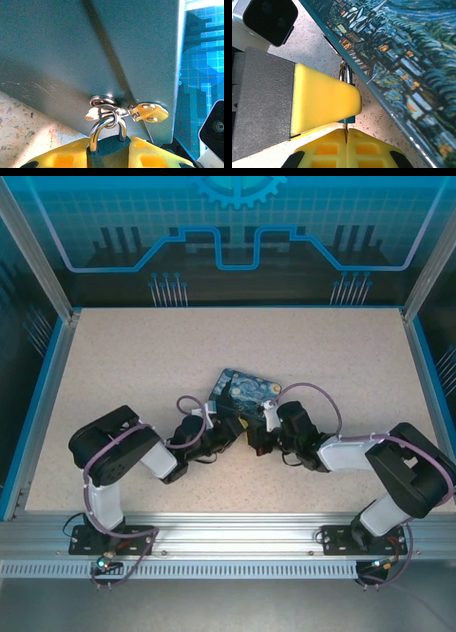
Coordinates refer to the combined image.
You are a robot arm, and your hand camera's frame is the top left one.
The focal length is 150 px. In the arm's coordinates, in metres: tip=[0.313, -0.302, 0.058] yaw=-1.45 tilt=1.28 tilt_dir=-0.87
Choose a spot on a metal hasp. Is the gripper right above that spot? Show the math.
Metal hasp: pixel (148, 113)
Going straight down, the gripper lands at: (48, 139)
Error right in the picture ~ -0.014 m (measured in the arm's xy plane; from this camera angle, the point appears right of the landing spot)
Error up in the picture ~ 0.022 m
Picture right, in the arm's axes = (cos(yaw), sin(yaw)) = (cos(-1.45), sin(-1.45)) = (0.121, -0.993)
Picture up, in the arm's axes = (-sin(yaw), cos(yaw)) = (0.993, 0.121)
Move = error right * picture right + error up * picture up = -0.014 * (0.121, -0.993) + 0.022 * (0.993, 0.121) = (0.020, 0.017) m
Goal = tip + move = (0.313, -0.302) + (0.020, 0.017) = (0.333, -0.285) m
Length of the move = sqrt(0.020**2 + 0.017**2) = 0.026 m
Lined up (within 0.02 m)? 0.026 >= 0.02, so no
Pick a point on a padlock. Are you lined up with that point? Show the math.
Padlock: pixel (108, 158)
Going straight down, the gripper lands at: (48, 139)
Error right in the picture ~ -0.017 m (measured in the arm's xy plane; from this camera angle, the point appears right of the landing spot)
Error up in the picture ~ -0.001 m
Picture right, in the arm's axes = (cos(yaw), sin(yaw)) = (cos(-1.45), sin(-1.45)) = (0.121, -0.993)
Picture up, in the arm's axes = (-sin(yaw), cos(yaw)) = (0.993, 0.121)
Move = error right * picture right + error up * picture up = -0.017 * (0.121, -0.993) + (-0.001) * (0.993, 0.121) = (-0.003, 0.017) m
Goal = tip + move = (0.313, -0.302) + (-0.003, 0.017) = (0.310, -0.285) m
Length of the move = sqrt((-0.003)**2 + 0.017**2) = 0.017 m
Lined up (within 0.02 m)? 0.017 < 0.02, so yes
